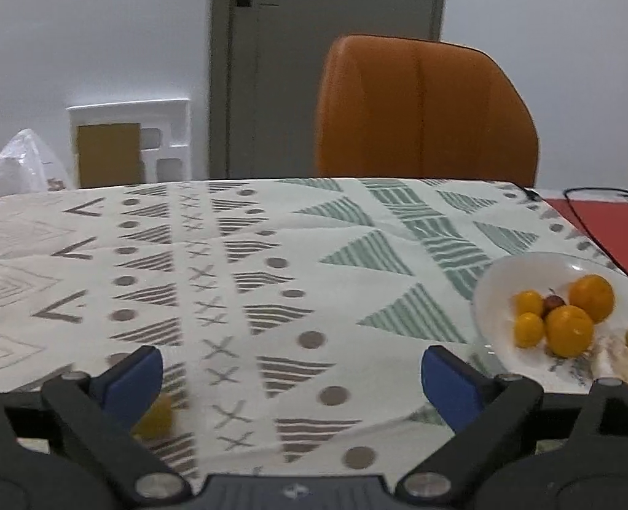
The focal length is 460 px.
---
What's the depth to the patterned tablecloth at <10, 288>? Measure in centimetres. 31 cm
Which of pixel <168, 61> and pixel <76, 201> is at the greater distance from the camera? pixel <168, 61>
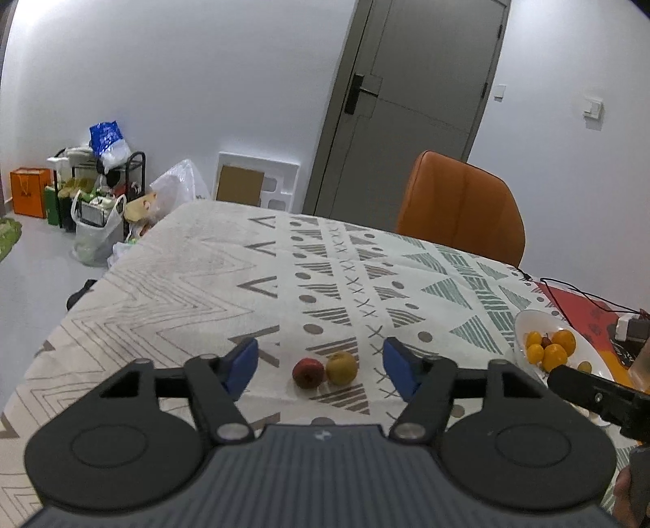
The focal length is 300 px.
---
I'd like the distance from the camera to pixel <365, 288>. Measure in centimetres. 36 cm
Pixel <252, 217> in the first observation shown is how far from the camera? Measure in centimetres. 44 cm
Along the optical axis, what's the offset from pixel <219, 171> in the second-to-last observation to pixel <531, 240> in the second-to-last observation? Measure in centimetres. -128 cm
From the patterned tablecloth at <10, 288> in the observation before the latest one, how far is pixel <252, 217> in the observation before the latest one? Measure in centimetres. 23 cm
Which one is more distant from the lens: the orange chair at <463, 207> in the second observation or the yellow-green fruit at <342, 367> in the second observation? the orange chair
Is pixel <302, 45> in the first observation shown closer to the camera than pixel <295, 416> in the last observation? no
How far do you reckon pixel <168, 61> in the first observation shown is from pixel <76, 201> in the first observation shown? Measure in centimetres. 123 cm
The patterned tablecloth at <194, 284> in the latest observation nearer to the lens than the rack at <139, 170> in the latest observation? yes
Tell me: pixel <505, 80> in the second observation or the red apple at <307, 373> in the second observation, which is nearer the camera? the red apple at <307, 373> in the second observation
